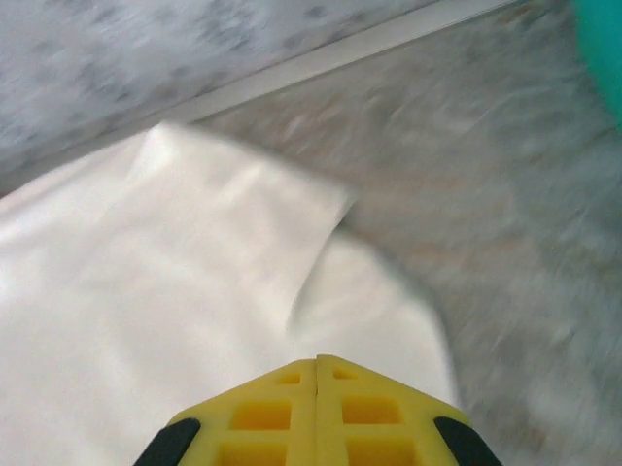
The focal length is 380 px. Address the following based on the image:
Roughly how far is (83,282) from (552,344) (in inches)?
13.28

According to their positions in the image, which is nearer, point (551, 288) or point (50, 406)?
point (551, 288)

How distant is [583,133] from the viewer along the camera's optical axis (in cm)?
19.2

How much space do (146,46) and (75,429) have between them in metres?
0.293

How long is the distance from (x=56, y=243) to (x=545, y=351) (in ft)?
1.250

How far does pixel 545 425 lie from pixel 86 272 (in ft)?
1.106

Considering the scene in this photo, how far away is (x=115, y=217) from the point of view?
0.315 m

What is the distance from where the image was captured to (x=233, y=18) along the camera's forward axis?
25.1 centimetres

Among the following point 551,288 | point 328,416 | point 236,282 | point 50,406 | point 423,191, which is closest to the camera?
point 328,416

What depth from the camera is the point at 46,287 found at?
334mm

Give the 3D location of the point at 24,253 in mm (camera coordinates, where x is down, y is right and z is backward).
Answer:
(19, -272, -355)

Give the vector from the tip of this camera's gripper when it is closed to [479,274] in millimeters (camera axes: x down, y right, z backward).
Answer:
(-14, 87, -106)

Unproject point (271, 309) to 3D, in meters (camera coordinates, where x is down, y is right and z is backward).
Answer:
(0.049, -0.026, -0.244)

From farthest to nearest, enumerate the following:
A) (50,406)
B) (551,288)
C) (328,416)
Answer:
(50,406)
(551,288)
(328,416)

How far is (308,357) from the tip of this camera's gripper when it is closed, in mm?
141

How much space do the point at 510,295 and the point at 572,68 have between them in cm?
12.5

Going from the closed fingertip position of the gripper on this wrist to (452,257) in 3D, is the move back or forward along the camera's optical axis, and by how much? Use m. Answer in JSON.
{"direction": "forward", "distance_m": 0.113}

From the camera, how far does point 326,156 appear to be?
24.8 cm

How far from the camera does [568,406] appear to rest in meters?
0.175

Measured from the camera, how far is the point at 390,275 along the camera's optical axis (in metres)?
0.218

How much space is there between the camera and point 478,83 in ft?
0.712

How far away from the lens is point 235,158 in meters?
0.277

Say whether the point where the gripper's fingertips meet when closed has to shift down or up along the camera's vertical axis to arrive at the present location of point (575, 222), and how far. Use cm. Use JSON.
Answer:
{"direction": "up", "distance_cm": 4.1}

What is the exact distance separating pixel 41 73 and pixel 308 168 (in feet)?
0.698

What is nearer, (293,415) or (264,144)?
(293,415)

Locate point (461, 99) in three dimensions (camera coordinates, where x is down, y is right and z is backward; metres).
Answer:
(-0.078, 0.087, -0.219)
